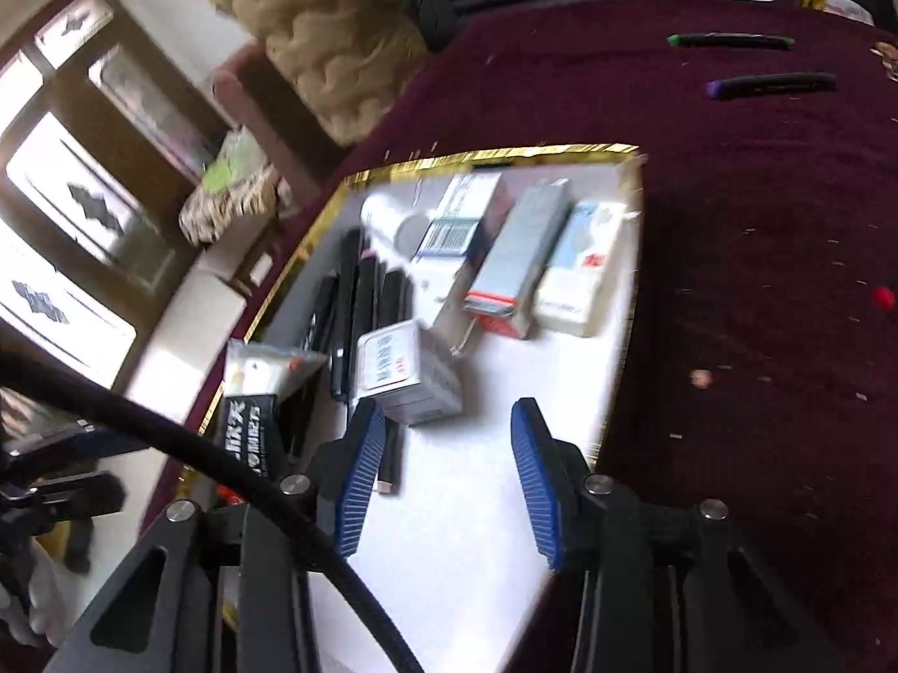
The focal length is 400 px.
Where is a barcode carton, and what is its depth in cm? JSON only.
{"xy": [405, 368], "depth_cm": 17.4}
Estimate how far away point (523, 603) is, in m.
0.139
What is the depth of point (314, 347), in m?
0.253
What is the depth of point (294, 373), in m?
0.220
